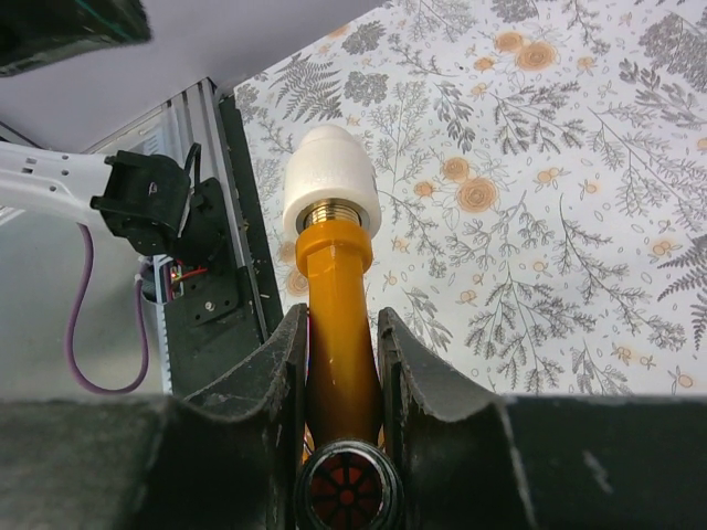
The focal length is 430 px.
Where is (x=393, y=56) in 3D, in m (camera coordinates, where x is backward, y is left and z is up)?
(-0.549, -0.054, 0.268)

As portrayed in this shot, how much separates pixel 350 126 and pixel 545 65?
22.5 cm

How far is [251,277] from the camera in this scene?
0.50m

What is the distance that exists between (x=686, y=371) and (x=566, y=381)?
8.2cm

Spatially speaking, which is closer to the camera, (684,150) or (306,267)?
(306,267)

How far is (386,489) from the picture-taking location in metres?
0.09

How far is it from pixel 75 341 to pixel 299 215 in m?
0.53

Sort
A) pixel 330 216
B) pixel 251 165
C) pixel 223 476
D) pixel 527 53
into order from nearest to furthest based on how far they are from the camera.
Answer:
1. pixel 223 476
2. pixel 330 216
3. pixel 527 53
4. pixel 251 165

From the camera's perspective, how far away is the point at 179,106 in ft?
2.21

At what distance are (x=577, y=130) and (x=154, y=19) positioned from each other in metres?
0.56

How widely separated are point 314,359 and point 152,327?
0.46 meters

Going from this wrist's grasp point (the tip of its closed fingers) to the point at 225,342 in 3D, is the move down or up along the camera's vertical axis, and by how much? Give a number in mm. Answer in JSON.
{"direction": "down", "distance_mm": 65}

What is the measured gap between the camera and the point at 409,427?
75mm

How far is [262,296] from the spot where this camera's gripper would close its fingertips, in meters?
0.35

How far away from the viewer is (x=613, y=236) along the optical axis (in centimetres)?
37.1

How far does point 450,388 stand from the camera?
0.08m

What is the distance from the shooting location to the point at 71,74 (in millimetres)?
617

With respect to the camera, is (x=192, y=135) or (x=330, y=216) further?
(x=192, y=135)

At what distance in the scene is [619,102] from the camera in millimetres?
416

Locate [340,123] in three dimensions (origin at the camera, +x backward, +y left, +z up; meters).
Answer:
(-0.538, 0.014, 0.179)

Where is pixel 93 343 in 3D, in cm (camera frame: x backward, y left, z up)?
(-54.1, 32.6, -9.8)

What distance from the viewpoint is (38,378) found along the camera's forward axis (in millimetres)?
553

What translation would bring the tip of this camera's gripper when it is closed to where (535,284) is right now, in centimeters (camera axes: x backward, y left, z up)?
(-23.0, -16.4, 0.2)

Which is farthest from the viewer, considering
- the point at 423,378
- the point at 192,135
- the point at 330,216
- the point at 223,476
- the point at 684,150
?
the point at 192,135

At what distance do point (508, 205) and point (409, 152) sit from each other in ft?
0.42

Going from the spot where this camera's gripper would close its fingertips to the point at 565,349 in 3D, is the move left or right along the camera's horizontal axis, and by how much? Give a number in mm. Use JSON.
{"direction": "right", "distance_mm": 176}

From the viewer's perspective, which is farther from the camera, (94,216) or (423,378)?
(94,216)
